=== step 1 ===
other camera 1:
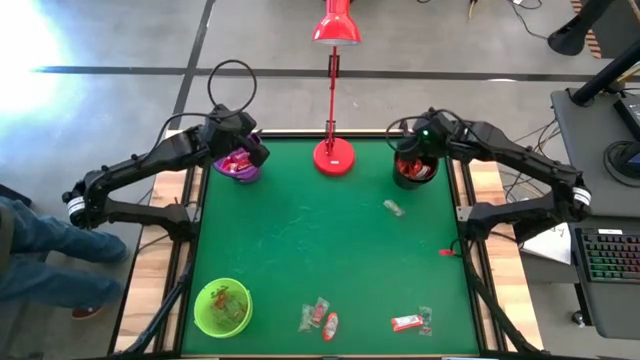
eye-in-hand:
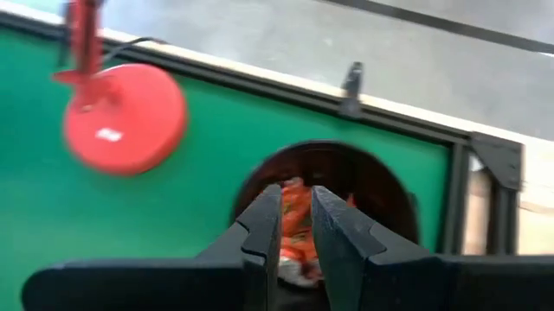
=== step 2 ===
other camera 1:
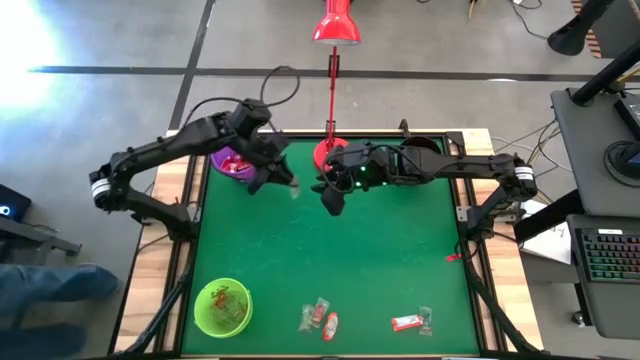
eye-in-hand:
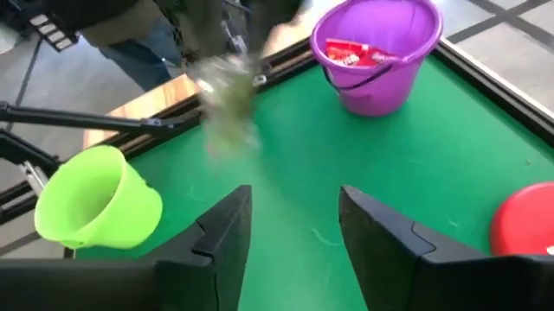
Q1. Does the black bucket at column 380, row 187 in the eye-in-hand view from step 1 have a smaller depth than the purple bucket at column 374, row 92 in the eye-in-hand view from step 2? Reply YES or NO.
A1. YES

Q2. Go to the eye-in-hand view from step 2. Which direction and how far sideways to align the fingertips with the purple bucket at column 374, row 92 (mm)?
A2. right 122

